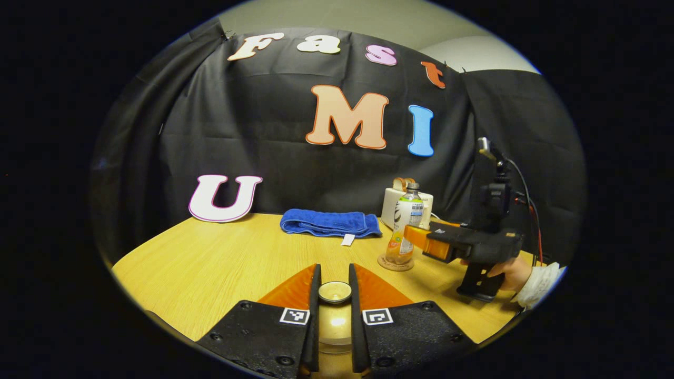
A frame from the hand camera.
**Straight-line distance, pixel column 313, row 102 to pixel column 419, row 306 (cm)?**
75.0 centimetres

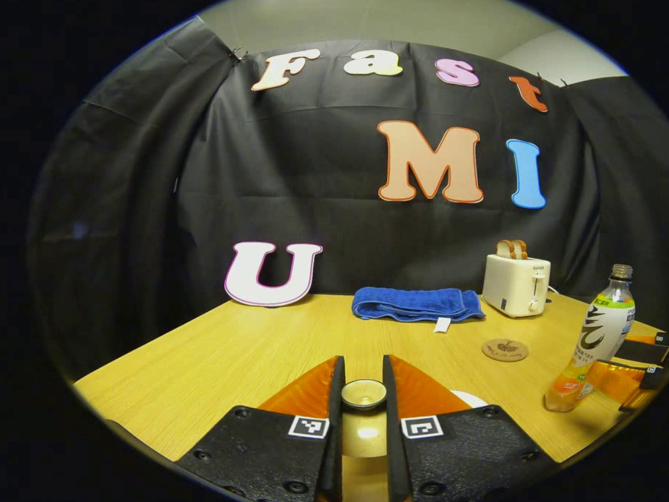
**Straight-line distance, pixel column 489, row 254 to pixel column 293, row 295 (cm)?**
63.2 centimetres

